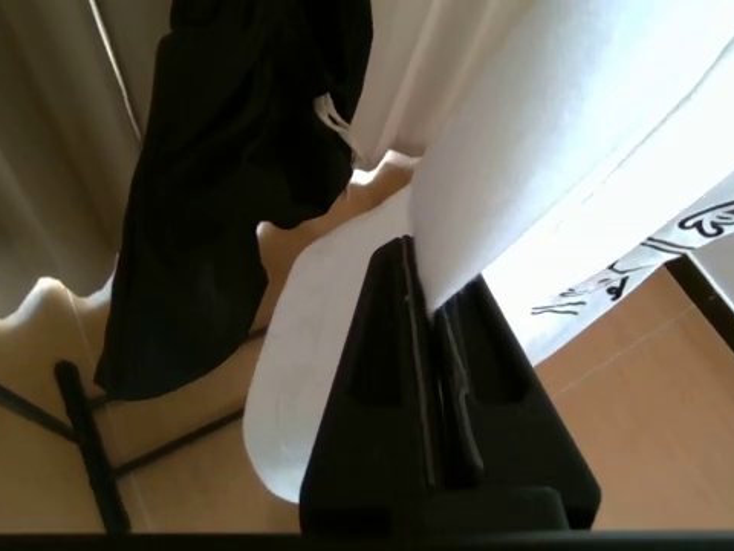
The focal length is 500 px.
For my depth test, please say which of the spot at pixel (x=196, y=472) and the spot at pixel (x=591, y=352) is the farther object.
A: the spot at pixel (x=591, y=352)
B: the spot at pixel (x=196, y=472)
A: the spot at pixel (x=591, y=352)
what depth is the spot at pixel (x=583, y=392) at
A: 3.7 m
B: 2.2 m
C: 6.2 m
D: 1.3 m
D: 1.3 m
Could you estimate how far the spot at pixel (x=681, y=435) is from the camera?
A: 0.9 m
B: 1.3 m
B: 1.3 m
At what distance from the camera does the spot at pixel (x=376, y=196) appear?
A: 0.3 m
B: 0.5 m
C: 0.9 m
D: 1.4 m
D: 1.4 m
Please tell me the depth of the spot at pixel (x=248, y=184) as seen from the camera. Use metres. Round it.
0.3 m
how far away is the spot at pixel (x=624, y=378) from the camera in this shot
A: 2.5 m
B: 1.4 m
B: 1.4 m
